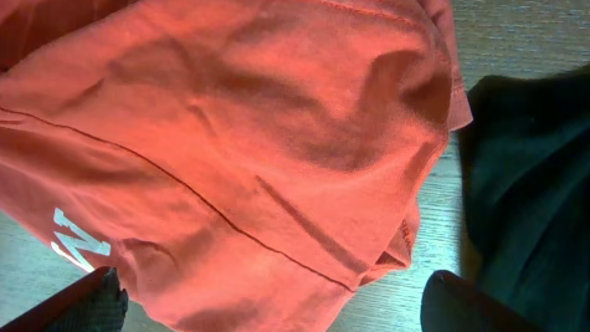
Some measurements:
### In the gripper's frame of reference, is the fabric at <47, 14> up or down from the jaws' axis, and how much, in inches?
up: 1.7in

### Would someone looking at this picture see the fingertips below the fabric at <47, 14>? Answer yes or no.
yes

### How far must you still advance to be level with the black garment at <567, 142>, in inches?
around 3.8in

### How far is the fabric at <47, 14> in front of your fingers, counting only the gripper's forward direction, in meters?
around 0.160m

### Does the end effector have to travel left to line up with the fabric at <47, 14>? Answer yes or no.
yes

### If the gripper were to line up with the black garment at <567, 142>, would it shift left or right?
right

